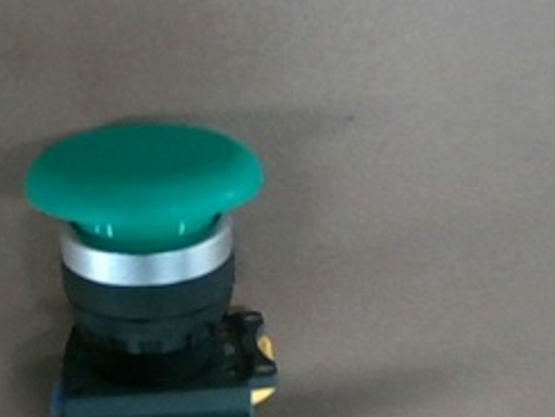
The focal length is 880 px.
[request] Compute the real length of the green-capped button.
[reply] I'd say 38 mm.
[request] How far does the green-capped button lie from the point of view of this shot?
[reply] Roughly 141 mm from the viewpoint.
